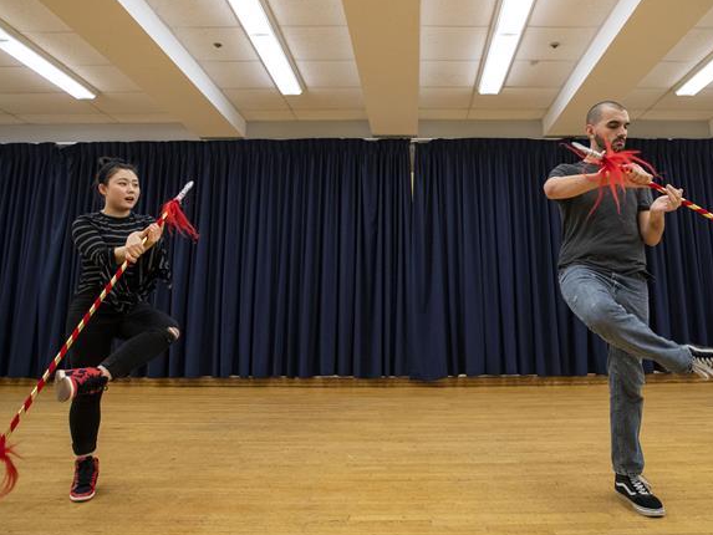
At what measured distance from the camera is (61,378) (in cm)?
188

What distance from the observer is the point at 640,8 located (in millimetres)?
3153

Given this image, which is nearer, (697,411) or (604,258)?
(604,258)

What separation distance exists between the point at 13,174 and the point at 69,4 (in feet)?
12.0

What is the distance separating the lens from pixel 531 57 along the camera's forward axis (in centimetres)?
436

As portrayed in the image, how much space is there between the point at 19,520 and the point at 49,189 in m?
5.28

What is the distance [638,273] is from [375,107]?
3.73 metres

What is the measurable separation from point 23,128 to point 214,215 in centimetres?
269

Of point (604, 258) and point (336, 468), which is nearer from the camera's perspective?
point (604, 258)

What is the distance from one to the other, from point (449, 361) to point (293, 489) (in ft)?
11.6

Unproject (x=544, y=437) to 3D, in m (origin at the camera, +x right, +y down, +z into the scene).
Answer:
(1.15, 1.02, 3.00)

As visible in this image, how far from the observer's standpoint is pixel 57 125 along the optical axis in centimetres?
643

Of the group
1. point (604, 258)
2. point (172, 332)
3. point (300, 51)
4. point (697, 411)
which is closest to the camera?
point (604, 258)

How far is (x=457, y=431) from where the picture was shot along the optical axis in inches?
128

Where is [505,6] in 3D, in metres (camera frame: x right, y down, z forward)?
(1.14, -1.99, 3.55)

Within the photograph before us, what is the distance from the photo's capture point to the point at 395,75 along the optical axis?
426 cm

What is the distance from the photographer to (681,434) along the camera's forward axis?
9.53 feet

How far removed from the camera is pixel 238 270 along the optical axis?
593cm

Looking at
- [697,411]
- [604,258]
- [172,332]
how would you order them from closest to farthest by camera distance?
1. [604,258]
2. [172,332]
3. [697,411]

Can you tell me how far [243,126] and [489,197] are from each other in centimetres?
308

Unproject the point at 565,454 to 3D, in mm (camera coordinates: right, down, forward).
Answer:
(1110, 978, 2590)

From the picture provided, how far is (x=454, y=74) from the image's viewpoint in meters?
4.76

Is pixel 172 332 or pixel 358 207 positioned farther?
pixel 358 207
